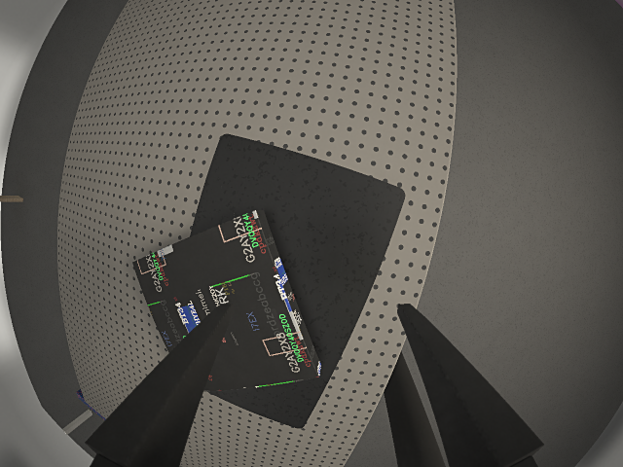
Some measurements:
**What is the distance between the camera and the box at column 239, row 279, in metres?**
0.23 metres.

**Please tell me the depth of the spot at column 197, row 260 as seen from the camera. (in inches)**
9 inches.

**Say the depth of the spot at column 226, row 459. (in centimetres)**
29 centimetres.

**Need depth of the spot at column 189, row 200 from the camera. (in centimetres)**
26 centimetres.

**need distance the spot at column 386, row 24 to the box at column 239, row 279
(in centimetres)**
33 centimetres.

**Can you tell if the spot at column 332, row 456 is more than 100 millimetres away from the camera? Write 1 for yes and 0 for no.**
1

